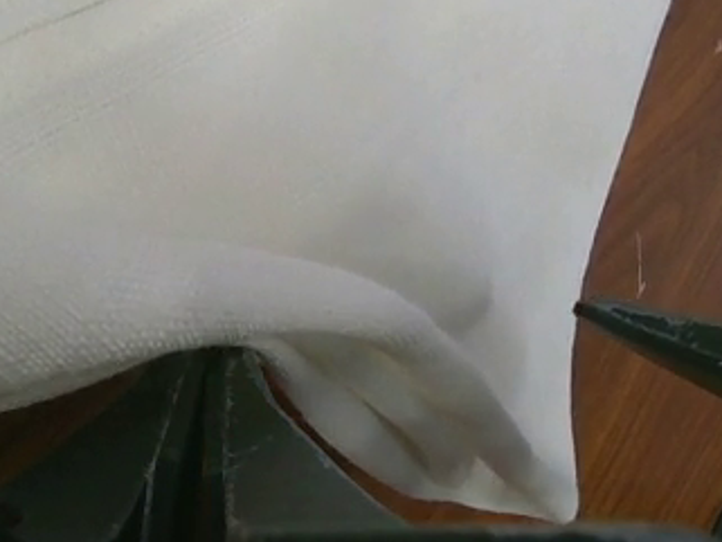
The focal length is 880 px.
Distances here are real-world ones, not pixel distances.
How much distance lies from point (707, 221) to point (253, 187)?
23.2 centimetres

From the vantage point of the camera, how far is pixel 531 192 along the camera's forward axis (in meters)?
0.230

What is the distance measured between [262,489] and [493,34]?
15.2 cm

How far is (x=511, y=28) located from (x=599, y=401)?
0.145m

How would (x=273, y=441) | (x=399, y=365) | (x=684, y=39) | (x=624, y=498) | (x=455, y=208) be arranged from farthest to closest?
(x=624, y=498) > (x=684, y=39) > (x=455, y=208) > (x=399, y=365) > (x=273, y=441)

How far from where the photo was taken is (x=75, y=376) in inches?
4.67

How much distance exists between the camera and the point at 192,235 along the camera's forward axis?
15.2 cm

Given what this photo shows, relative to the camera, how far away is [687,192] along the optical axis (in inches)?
12.63

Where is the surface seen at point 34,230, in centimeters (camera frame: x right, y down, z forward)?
(-4.6, -0.6, 11.9)

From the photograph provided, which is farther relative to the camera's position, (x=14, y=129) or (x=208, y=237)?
(x=208, y=237)

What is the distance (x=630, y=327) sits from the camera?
0.173m

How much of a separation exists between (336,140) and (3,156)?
0.230ft

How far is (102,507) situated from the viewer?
0.074 meters

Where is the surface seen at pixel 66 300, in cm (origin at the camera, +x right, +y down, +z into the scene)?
(-3.9, 0.4, 11.4)

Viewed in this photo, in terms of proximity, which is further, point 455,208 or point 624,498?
point 624,498

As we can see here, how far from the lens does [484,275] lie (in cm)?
21.9

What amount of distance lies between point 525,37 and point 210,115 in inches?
3.83

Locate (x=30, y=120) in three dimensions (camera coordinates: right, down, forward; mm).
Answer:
(-50, -23, 127)

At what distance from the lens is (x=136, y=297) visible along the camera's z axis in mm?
121

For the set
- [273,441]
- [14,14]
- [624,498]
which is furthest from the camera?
[624,498]

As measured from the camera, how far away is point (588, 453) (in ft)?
1.014

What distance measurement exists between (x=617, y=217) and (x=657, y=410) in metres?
0.094
